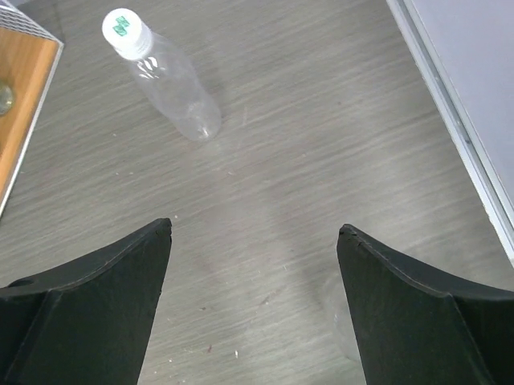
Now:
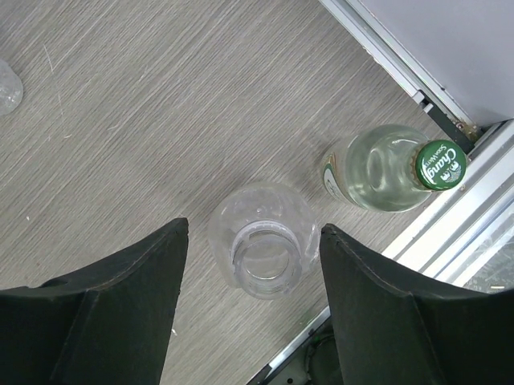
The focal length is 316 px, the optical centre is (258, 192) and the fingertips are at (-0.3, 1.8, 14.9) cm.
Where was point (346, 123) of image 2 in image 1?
[445, 258]
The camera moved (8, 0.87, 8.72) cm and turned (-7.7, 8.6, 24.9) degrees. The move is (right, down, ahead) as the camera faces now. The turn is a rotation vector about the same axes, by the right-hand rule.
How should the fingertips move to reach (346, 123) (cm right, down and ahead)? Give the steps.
Same point in image 1: (445, 258)
Lens distortion: too large to triangulate
Estimated depth ≈ 32.5 cm
Right of the camera = (x − centre x) × depth ÷ focal length = (346 − 258) × 32.5 ÷ 316 = 9.1 cm
Down from the camera = (y − centre y) × depth ÷ focal length = (123 − 192) × 32.5 ÷ 316 = -7.1 cm
From the fingertips = (right, down, depth) − fingertips = (9.1, -7.1, 32.5) − (-0.3, 1.8, 14.9) = (9.4, -8.9, 17.6) cm
Between the fingers? no
